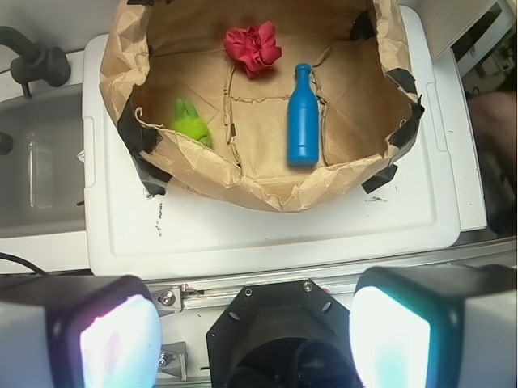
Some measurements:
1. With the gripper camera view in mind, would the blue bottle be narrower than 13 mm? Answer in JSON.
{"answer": false}
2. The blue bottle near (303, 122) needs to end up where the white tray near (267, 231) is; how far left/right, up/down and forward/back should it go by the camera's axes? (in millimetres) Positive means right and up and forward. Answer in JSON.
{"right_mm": -36, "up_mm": -114, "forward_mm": 18}
